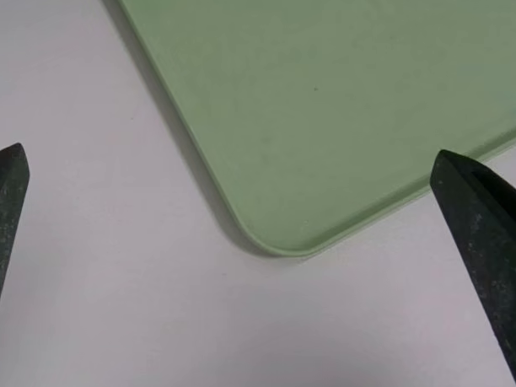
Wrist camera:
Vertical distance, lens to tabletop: 0.302 m
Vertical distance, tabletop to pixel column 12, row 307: 0.000 m
